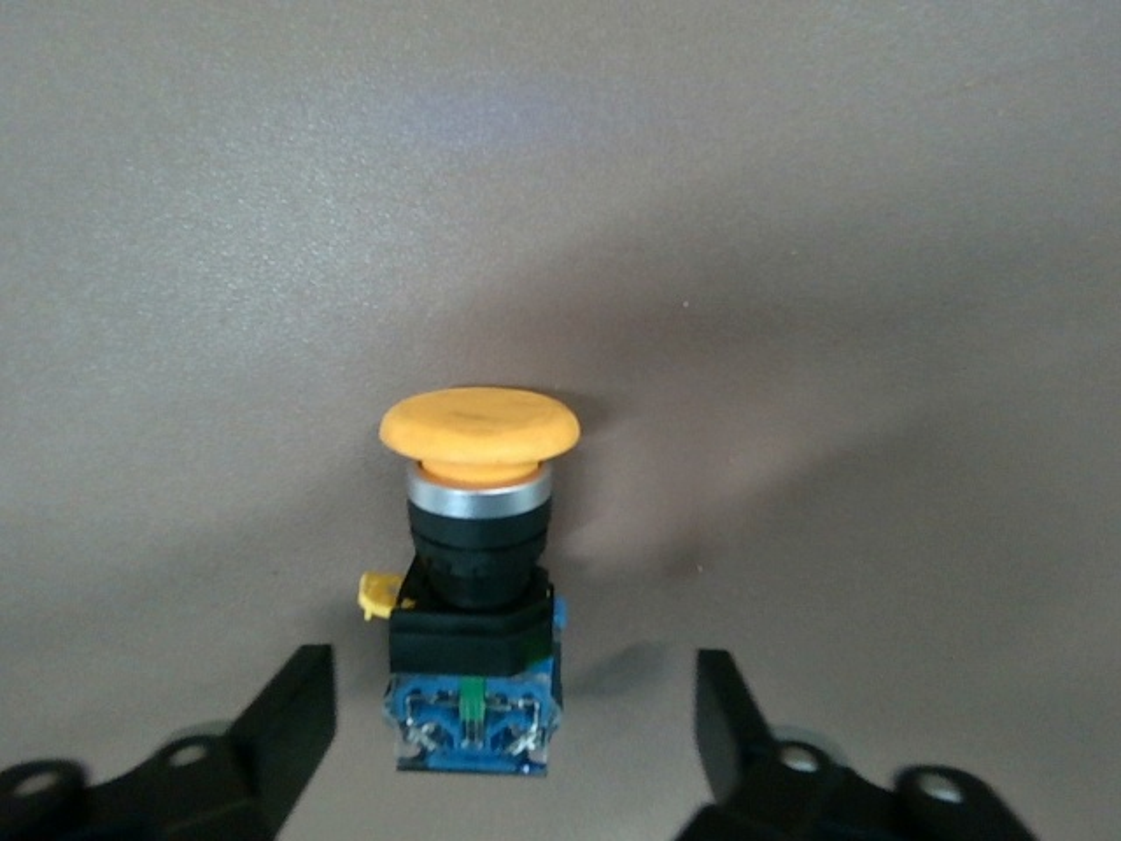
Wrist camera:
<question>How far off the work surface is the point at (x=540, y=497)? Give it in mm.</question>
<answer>20</answer>
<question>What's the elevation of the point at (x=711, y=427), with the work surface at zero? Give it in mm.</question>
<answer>0</answer>
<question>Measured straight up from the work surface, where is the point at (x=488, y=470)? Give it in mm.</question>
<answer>23</answer>
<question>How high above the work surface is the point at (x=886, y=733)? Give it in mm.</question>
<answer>0</answer>
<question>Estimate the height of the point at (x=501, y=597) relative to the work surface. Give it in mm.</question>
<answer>25</answer>
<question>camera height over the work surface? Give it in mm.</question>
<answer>148</answer>
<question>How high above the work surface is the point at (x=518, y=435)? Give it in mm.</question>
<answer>23</answer>
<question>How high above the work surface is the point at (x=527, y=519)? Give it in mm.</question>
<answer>23</answer>
